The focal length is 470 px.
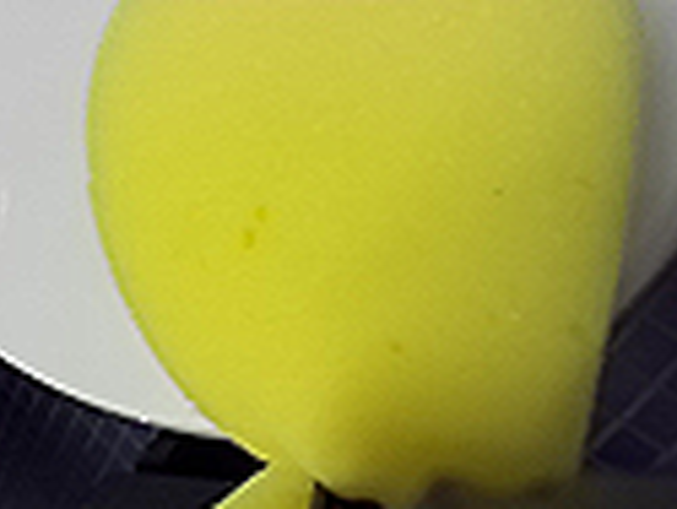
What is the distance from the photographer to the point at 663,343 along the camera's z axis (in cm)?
52.5

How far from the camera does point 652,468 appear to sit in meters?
0.537

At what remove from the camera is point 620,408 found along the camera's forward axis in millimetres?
540

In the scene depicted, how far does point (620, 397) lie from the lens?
1.771 ft

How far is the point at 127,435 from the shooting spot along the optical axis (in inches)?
31.33
